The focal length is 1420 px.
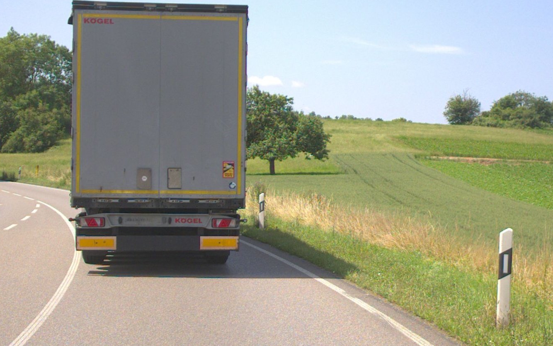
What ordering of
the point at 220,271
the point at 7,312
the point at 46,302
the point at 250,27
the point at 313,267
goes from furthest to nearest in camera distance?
the point at 313,267 > the point at 220,271 > the point at 250,27 > the point at 46,302 > the point at 7,312

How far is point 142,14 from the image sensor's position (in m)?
20.2

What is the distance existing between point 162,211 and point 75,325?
9.40 meters

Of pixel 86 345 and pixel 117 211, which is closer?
pixel 86 345

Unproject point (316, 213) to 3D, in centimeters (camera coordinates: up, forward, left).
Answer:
(-104, 3659, -103)

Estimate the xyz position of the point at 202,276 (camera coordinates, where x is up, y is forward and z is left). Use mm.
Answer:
(-1493, 20634, 1080)

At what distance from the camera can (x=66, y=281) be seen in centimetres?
1934

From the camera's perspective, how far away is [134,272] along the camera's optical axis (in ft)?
69.9

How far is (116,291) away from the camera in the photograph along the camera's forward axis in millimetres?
18132

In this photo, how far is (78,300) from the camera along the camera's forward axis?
1687 cm

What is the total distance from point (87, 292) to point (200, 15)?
177 inches

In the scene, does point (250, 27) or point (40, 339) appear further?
point (250, 27)

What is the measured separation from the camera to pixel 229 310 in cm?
1589

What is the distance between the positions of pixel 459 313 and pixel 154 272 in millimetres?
7522

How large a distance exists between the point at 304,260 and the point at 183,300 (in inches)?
308

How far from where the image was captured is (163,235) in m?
21.6

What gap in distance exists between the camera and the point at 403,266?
21260mm

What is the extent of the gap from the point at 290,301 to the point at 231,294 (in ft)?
3.36

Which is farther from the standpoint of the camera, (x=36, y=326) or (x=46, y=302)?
(x=46, y=302)

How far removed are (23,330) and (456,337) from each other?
13.7 ft

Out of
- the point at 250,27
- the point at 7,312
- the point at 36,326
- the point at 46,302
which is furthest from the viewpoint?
the point at 250,27

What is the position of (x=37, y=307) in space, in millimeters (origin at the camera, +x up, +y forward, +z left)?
(-1501, 16021, 2695)

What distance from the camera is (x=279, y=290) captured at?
1858 centimetres
